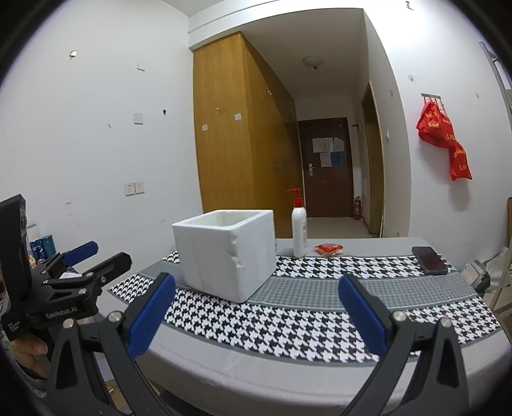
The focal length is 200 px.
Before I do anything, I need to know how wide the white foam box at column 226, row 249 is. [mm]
roughly 232 mm
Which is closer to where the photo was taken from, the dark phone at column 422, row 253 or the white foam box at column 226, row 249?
the white foam box
